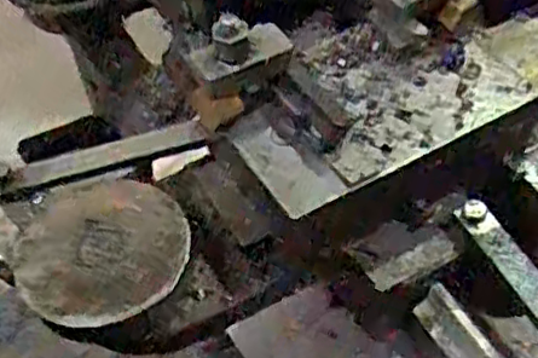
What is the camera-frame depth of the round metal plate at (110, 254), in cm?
43.3
